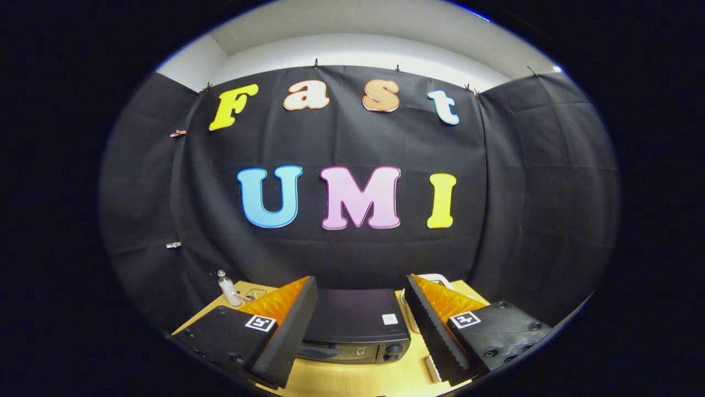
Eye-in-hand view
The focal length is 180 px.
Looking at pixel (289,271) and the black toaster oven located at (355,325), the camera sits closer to the black toaster oven located at (355,325).
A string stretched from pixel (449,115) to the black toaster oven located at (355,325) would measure 120.3 cm.
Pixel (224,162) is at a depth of 75.4 cm.
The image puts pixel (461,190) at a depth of 87.7 cm.
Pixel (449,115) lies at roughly 85.5 cm from the camera.
